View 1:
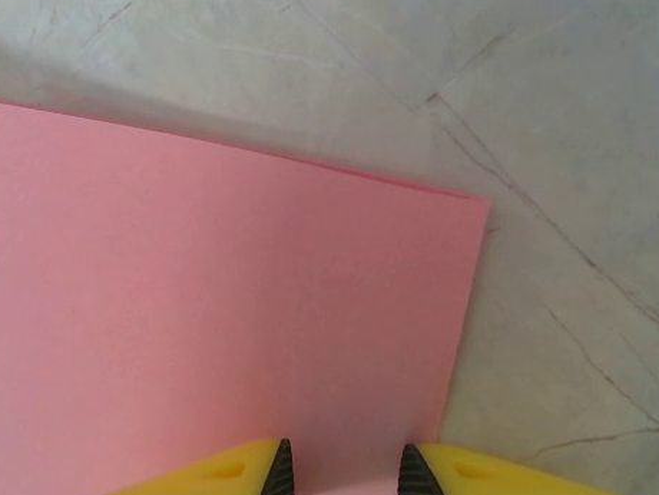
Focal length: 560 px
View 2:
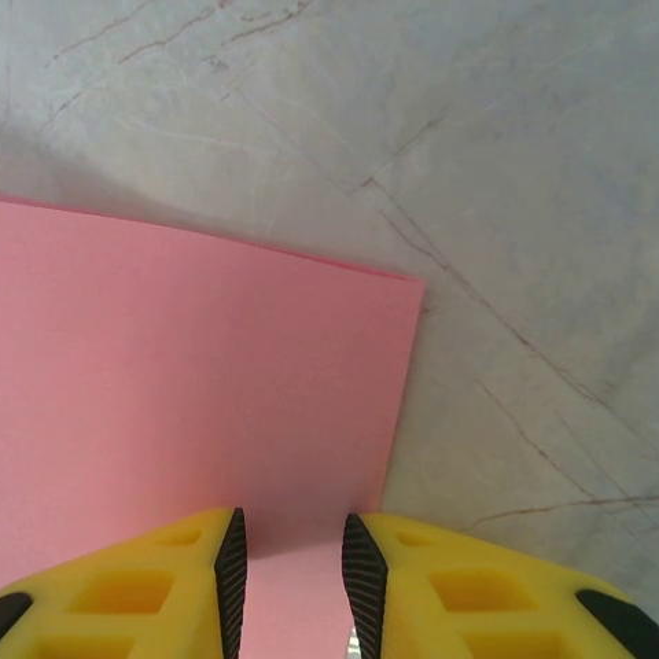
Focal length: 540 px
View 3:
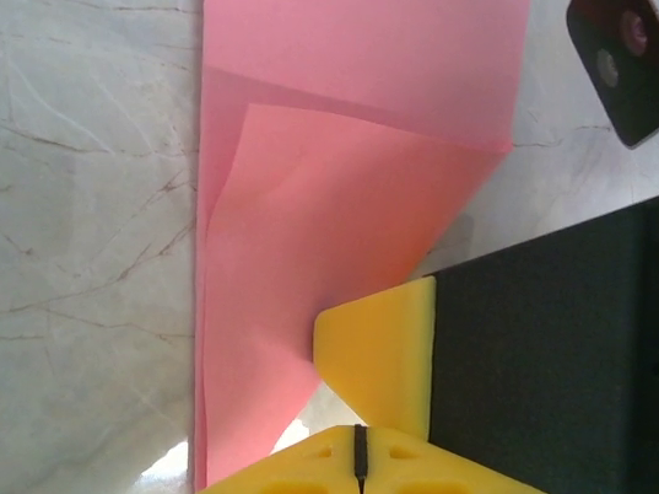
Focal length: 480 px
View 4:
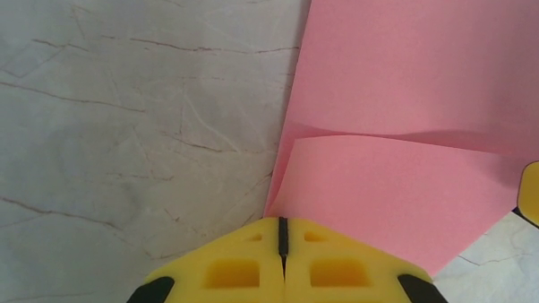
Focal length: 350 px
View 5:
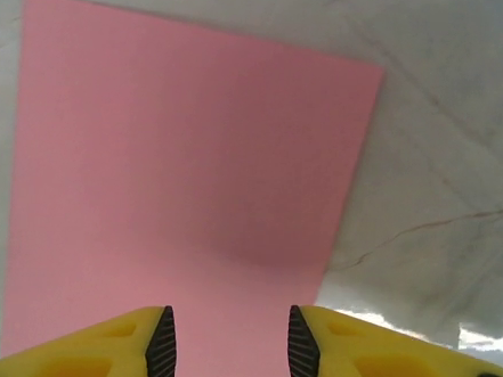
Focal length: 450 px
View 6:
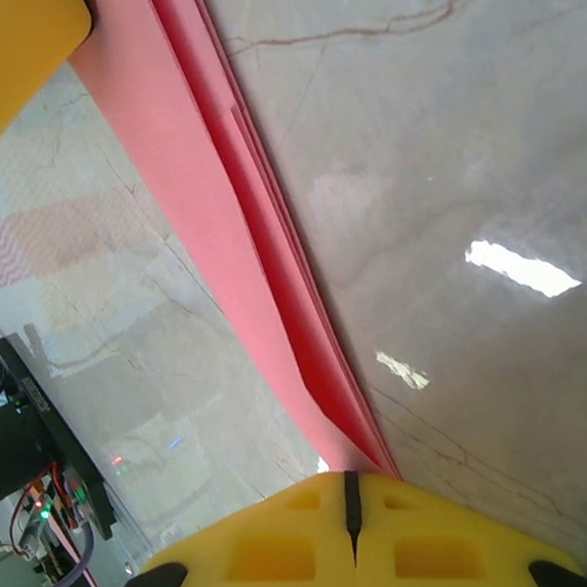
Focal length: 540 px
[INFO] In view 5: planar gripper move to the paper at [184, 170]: 1.2 centimeters left, 1.9 centimeters up.
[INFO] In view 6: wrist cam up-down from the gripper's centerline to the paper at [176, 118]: 5.9 centimeters up.
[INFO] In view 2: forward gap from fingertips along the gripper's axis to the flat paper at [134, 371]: 1.2 centimeters.
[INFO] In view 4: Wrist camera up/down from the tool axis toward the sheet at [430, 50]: Up.
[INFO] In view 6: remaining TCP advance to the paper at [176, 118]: 2.8 centimeters.
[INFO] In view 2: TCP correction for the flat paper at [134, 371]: 2.8 centimeters left, 2.6 centimeters up.
